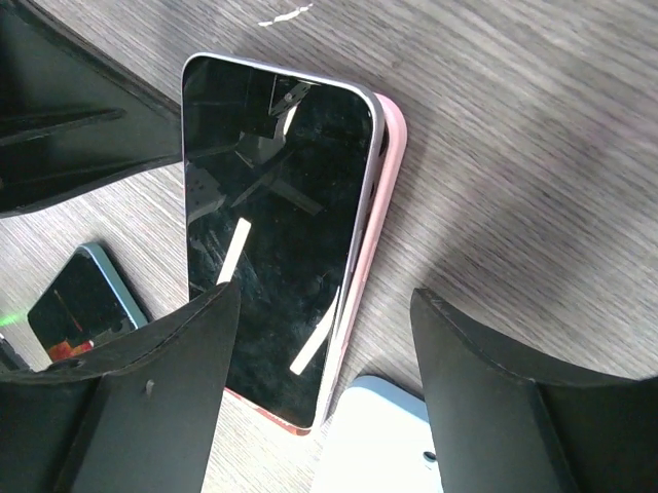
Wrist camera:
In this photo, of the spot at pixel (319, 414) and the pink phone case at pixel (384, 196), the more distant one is the spot at pixel (319, 414).
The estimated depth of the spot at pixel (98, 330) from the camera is 10.4 inches.
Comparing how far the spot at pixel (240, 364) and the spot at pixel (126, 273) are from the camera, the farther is the spot at pixel (126, 273).
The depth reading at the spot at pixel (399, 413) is 6.6 inches.
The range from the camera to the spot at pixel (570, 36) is 4.2 inches.
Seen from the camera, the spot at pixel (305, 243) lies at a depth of 5.8 inches.
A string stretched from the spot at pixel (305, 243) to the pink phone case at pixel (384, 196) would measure 1.3 inches.
